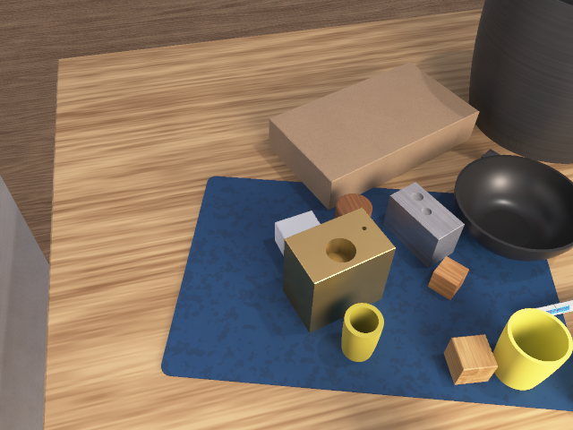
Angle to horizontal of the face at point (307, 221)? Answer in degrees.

around 0 deg

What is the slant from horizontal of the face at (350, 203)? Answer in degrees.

around 0 deg

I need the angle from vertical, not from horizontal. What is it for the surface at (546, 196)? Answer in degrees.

around 34 deg

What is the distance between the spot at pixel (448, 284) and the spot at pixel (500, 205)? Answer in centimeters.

around 13.8 centimetres

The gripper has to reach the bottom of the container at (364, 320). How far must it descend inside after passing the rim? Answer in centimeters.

around 3.8 centimetres

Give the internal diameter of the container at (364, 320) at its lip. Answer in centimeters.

around 2.3 centimetres

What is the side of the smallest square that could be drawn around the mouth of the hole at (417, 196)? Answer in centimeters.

around 1.2 centimetres

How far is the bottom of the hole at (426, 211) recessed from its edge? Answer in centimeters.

around 0.4 centimetres

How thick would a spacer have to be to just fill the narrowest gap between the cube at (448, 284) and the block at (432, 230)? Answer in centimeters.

around 0.9 centimetres

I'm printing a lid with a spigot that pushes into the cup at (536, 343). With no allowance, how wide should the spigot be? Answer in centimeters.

around 4.3 centimetres

